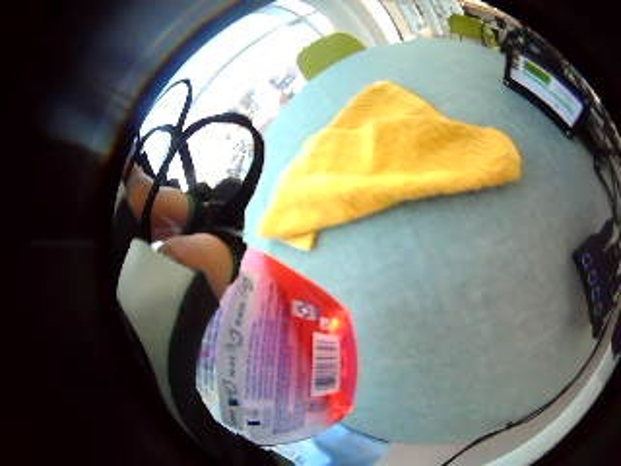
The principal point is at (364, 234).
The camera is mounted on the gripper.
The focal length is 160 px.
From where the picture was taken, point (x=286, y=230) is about 189 millimeters away.
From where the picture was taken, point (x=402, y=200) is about 148 millimeters away.
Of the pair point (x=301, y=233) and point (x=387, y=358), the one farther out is point (x=301, y=233).
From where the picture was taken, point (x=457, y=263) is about 119 millimeters away.
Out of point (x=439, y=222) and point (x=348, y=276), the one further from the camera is point (x=348, y=276).
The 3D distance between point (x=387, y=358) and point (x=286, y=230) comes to 192 millimeters.
